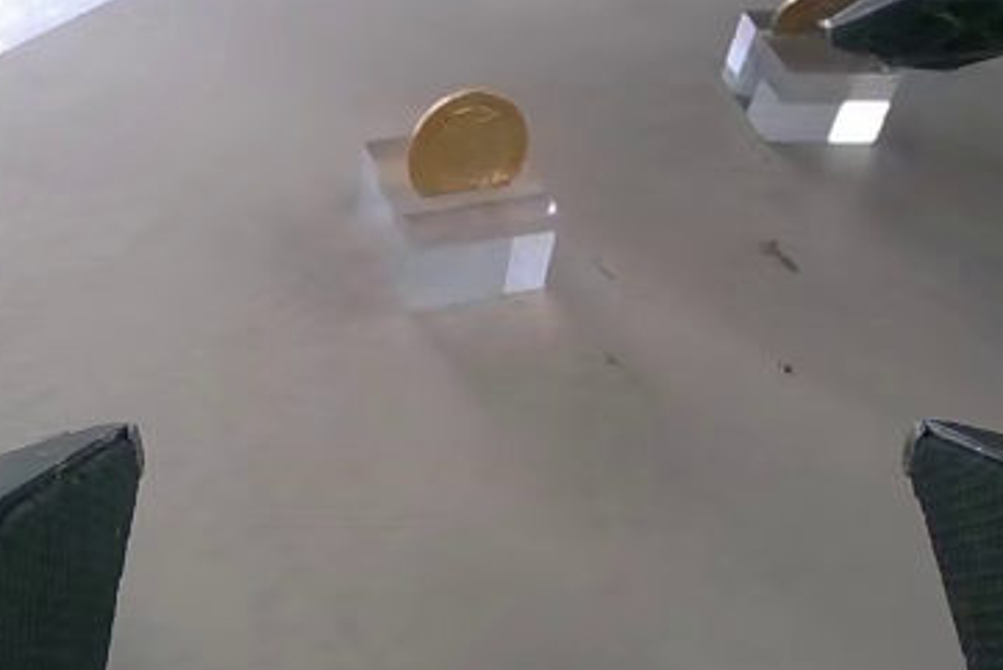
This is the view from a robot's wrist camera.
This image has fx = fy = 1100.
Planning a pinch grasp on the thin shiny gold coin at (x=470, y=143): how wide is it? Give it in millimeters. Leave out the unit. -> 23
